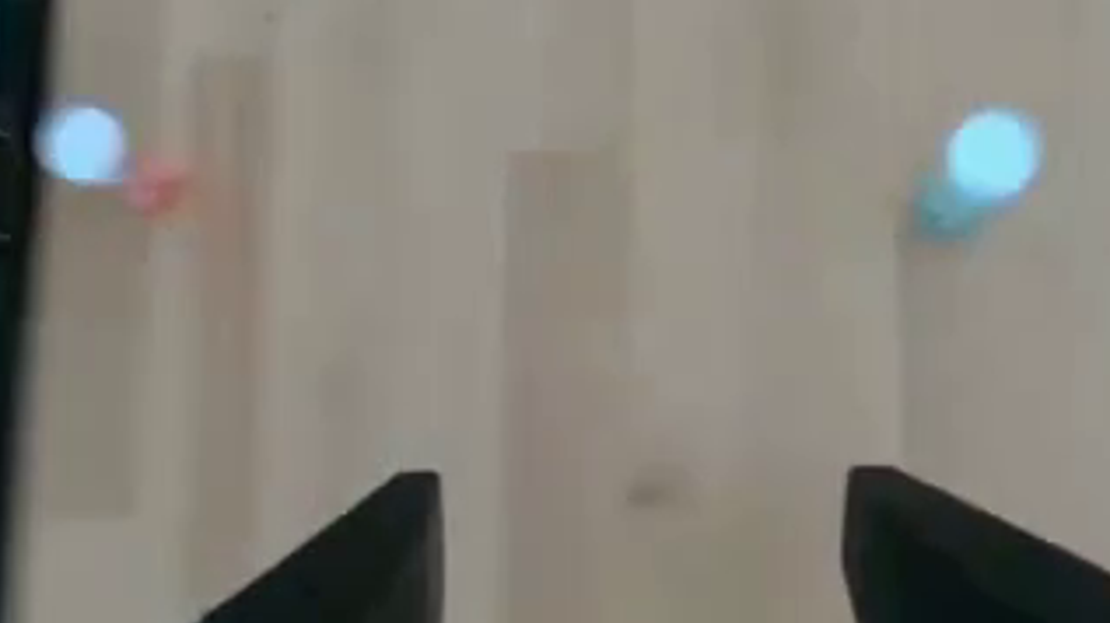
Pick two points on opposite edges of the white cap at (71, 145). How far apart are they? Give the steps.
Physical size ≈ 3.0 cm
Edge pixels: (36, 145), (124, 145)
Apparent size = 124 − 36 = 88 px
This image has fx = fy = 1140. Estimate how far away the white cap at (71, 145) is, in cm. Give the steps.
Depth = focal length × physical size / apparent size = 1140 × 3.0 / 88 = 38.9 cm
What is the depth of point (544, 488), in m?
0.41
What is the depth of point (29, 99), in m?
0.45
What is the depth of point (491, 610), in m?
0.41
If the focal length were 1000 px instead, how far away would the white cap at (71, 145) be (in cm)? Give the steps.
Depth = focal length × physical size / apparent size = 1000 × 3.0 / 88 = 34.1 cm
